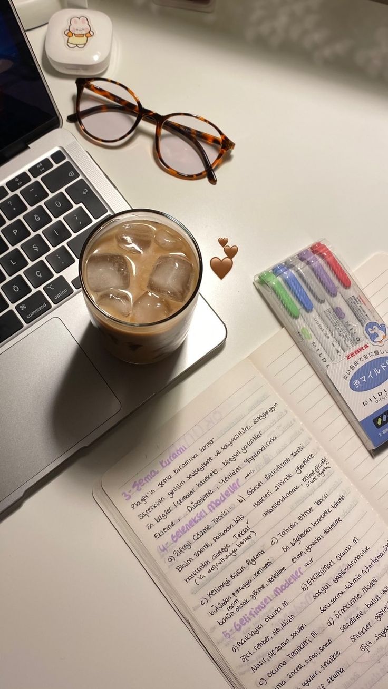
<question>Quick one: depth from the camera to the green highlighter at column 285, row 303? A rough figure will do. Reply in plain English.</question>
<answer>The estimated depth of the green highlighter at column 285, row 303 from the camera is 52 cm.</answer>
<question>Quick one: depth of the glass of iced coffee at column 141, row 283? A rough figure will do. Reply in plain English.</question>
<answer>The estimated depth of the glass of iced coffee at column 141, row 283 from the camera is 46 cm.</answer>
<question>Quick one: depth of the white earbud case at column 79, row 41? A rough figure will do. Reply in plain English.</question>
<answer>The estimated depth of the white earbud case at column 79, row 41 from the camera is 55 cm.</answer>
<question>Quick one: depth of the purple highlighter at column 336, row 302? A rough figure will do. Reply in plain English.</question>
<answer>The estimated depth of the purple highlighter at column 336, row 302 from the camera is 52 cm.</answer>
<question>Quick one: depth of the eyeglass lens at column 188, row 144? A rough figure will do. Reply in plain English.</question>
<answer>The estimated depth of the eyeglass lens at column 188, row 144 from the camera is 56 cm.</answer>
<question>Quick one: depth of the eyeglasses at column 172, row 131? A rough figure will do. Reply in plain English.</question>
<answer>The estimated depth of the eyeglasses at column 172, row 131 from the camera is 56 cm.</answer>
